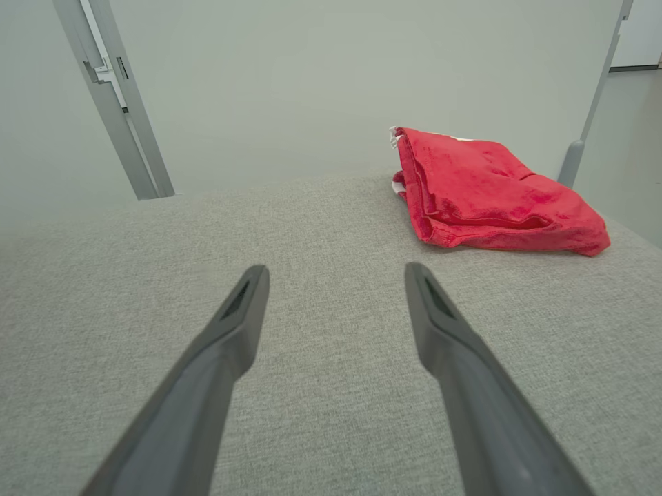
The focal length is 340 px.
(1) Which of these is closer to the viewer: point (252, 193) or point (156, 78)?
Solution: Point (252, 193).
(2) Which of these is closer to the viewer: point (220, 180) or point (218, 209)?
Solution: Point (218, 209).
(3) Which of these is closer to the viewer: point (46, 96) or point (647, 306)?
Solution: Point (647, 306).
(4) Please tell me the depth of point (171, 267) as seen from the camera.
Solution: 0.275 m.
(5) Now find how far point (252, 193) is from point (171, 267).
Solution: 0.155 m.
